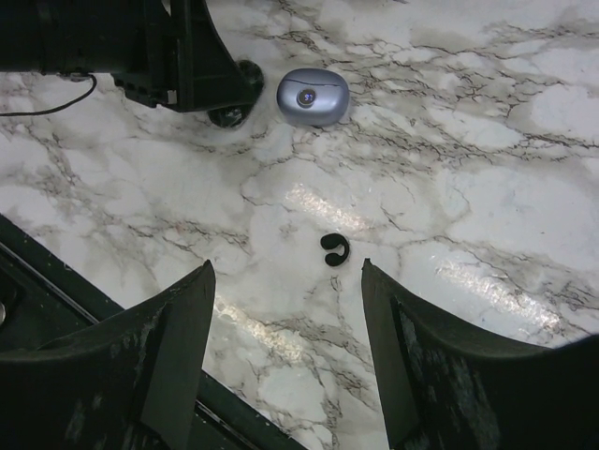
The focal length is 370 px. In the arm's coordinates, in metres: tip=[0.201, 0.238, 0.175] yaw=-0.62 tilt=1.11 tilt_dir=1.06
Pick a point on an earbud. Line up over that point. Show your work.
Earbud: at (331, 241)
Going straight down, the gripper lands at: (338, 293)
Offset right in the image ≈ -0.002 m
Offset up in the image ≈ 0.041 m
Image right, in the arm's axes = (cos(yaw), sin(yaw)) = (cos(-0.62), sin(-0.62)) = (0.814, -0.581)
Image up, in the arm's axes = (-sin(yaw), cos(yaw)) = (0.581, 0.814)
Move = offset right * image right + offset up * image up = -0.002 * (0.814, -0.581) + 0.041 * (0.581, 0.814) = (0.022, 0.035) m
New position = tip + move = (0.201, 0.238) + (0.022, 0.035) = (0.223, 0.273) m
Length of the move = sqrt(0.022^2 + 0.035^2) = 0.041 m
Lined up to begin with (within 0.02 m)? 0.041 >= 0.02, so no
